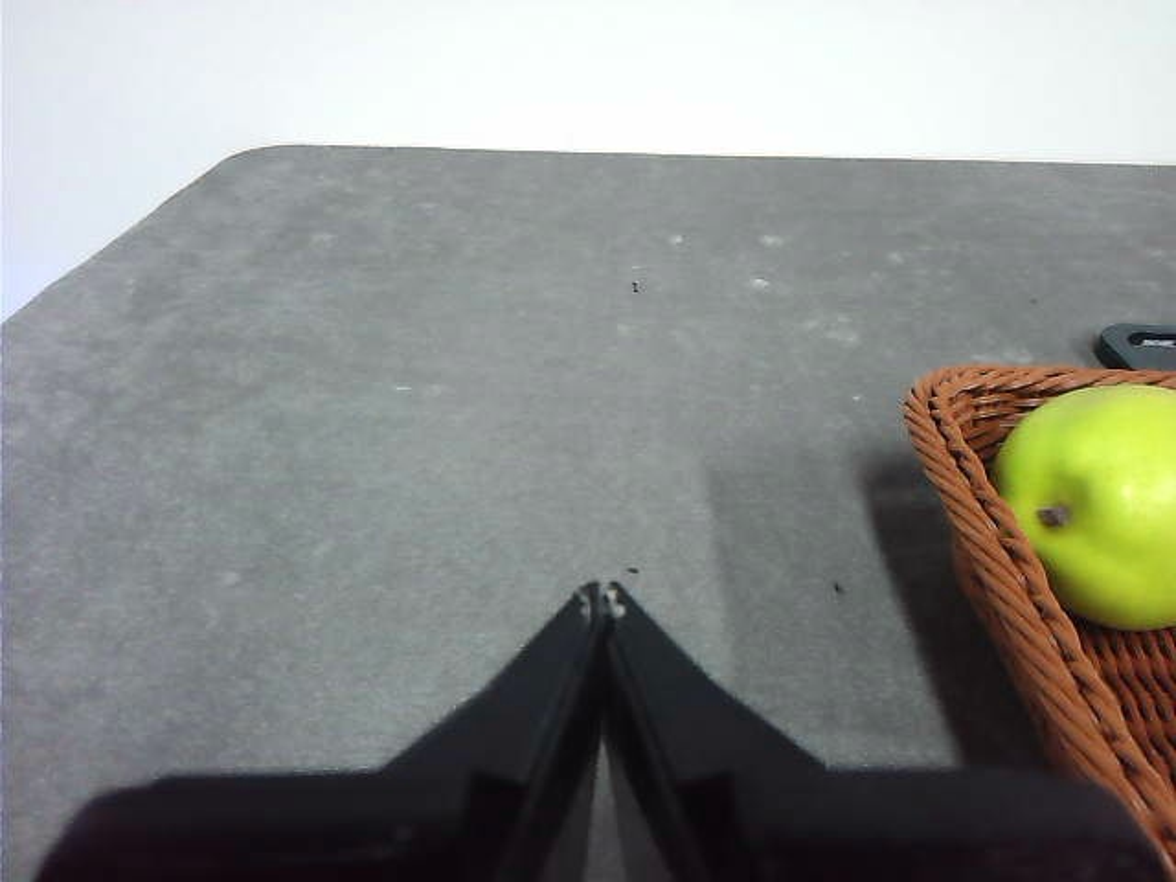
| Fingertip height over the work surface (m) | 0.114 |
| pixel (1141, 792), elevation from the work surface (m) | 0.063 |
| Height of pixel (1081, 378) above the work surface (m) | 0.063 |
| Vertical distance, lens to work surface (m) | 0.212 |
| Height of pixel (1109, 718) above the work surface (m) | 0.065 |
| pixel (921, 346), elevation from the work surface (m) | 0.000 |
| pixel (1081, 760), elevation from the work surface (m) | 0.061 |
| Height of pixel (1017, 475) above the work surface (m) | 0.063 |
